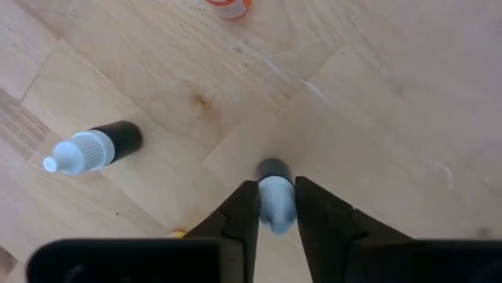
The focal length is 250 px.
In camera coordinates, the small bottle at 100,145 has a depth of 0.11 m.
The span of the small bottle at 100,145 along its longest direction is 0.05 m.
